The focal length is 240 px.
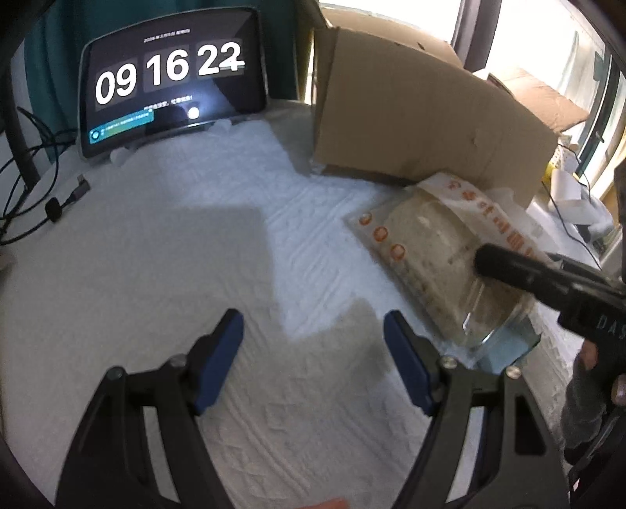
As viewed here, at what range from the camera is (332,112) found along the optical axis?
0.479 feet

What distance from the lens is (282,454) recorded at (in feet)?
0.269

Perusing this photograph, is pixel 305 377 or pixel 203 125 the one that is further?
pixel 203 125

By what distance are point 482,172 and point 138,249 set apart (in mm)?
290

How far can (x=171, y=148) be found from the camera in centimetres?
21.2

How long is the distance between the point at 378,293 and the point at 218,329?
94mm

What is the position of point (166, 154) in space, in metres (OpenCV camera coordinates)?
(-0.153, -0.104, 0.205)

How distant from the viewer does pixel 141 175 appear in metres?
0.183

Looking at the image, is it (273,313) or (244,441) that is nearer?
(244,441)

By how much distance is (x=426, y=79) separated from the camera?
0.121 meters

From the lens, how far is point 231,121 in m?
0.252

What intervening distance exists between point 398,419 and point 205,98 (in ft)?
1.122

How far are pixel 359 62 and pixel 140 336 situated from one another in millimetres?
213

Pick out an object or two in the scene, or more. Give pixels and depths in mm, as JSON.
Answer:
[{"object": "tablet clock", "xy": [172, 83], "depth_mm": 194}, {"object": "white-covered bench", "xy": [156, 254], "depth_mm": 136}]

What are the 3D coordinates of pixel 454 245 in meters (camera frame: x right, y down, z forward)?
(0.087, -0.005, 0.127)

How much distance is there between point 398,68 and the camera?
0.388 feet

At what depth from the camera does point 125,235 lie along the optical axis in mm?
141

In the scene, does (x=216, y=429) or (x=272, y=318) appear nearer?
(x=216, y=429)
